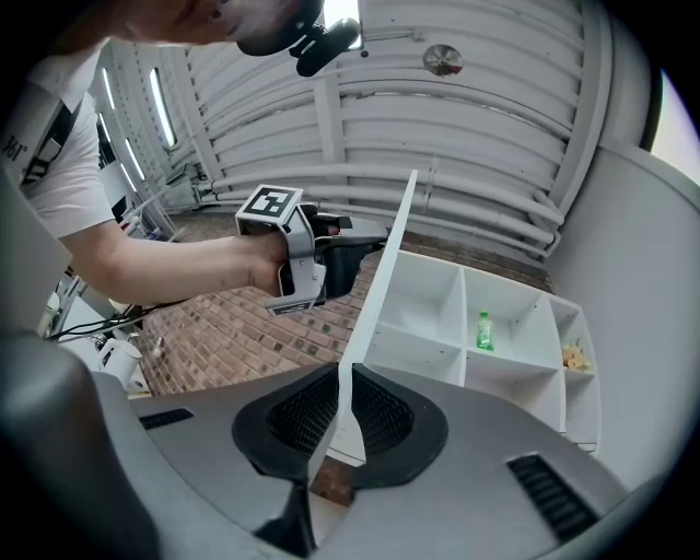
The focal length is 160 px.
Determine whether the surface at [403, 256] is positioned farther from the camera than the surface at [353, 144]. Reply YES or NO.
NO
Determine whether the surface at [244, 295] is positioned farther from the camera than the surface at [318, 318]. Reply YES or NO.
YES
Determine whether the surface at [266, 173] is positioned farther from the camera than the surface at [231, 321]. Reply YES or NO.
YES
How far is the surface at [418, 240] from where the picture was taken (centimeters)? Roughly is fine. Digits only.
114
